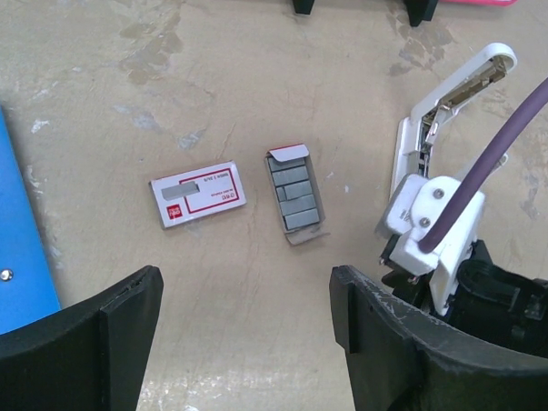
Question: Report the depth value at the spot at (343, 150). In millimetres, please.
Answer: Depth: 380 millimetres.

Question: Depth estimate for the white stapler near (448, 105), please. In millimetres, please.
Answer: It's about 370 millimetres away.

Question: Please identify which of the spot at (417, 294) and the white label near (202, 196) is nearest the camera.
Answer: The spot at (417, 294) is closest.

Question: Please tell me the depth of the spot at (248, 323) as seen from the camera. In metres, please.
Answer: It's roughly 0.323 metres from the lens.

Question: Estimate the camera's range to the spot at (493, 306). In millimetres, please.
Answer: Roughly 234 millimetres.

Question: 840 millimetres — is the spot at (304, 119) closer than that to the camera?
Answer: Yes

